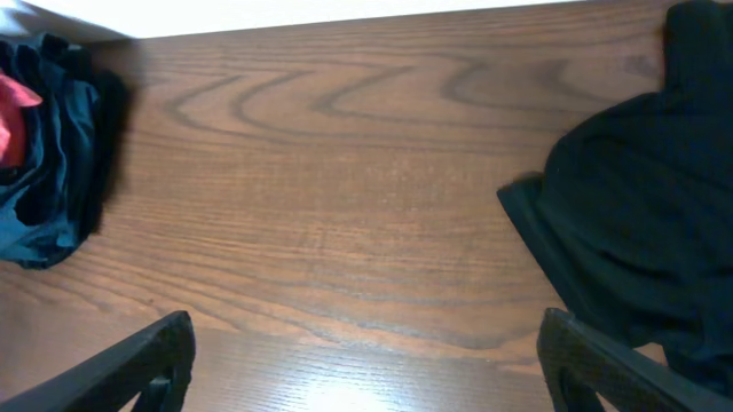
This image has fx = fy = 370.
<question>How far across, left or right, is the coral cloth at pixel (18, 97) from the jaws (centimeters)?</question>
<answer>33.6 cm to the left</answer>
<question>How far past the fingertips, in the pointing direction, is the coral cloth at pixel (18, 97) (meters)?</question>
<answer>0.294 m</answer>
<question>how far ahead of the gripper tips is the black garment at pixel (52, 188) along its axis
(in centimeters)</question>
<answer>27.9 cm</answer>
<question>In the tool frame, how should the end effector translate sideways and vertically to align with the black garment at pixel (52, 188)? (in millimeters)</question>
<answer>324 mm to the left, then 72 mm down</answer>
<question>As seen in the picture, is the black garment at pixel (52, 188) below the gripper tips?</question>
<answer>no</answer>
